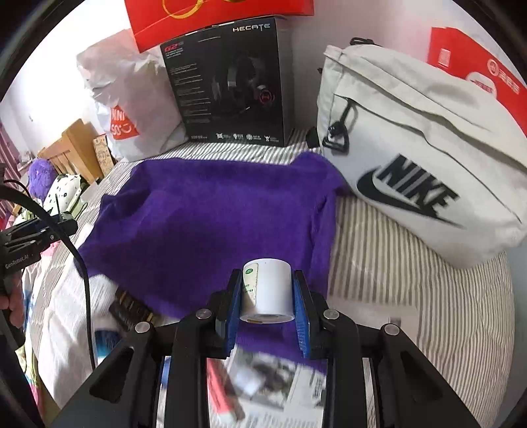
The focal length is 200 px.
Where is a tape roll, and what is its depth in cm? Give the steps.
Location: (267, 290)
Opposite edges: (243, 291), (292, 291)
Apparent size = 292 - 243 = 49 px
Physical size ≈ 2.5 cm
Depth = focal length * physical size / apparent size = 200 * 2.5 / 49 = 10.2 cm
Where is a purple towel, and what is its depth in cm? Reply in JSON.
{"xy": [171, 238], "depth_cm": 24.5}
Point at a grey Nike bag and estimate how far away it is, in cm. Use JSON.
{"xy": [418, 140], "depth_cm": 15.2}
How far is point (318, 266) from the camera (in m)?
0.177
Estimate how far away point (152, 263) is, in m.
0.225
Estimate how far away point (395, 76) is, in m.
0.143
